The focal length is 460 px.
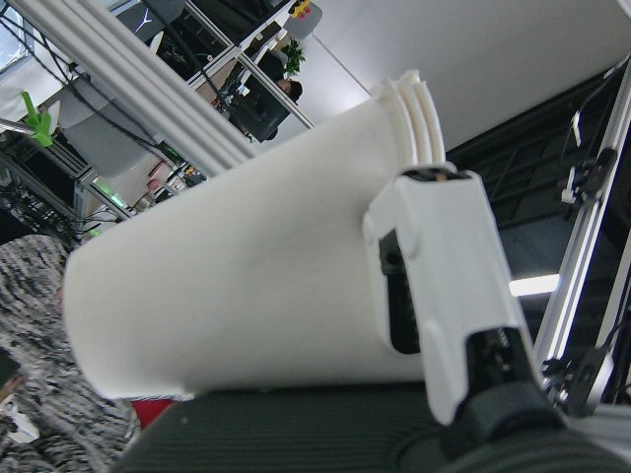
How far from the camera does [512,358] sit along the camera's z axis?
8.3cm

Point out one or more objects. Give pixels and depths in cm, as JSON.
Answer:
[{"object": "white cup", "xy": [246, 296], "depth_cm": 13.3}]

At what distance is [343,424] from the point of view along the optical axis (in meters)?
0.112

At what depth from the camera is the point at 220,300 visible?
0.135 metres

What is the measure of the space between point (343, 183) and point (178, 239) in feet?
0.182

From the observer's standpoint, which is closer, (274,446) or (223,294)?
(274,446)

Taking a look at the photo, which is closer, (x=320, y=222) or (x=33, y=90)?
(x=320, y=222)

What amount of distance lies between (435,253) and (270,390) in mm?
81

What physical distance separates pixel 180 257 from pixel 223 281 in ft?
0.057

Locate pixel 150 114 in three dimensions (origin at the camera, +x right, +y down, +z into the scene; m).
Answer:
(-0.176, -0.132, 0.483)

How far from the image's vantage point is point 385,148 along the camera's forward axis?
13.4 centimetres

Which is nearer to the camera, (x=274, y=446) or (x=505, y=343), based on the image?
(x=505, y=343)

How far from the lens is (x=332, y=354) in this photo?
0.128 meters

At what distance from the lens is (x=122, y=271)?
15.6 cm

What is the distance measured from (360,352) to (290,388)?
0.032 meters

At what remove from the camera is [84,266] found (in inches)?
6.51

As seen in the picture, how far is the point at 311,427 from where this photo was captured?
11.2cm

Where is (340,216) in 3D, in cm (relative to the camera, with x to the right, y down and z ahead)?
(0.7, -0.7, 13.0)
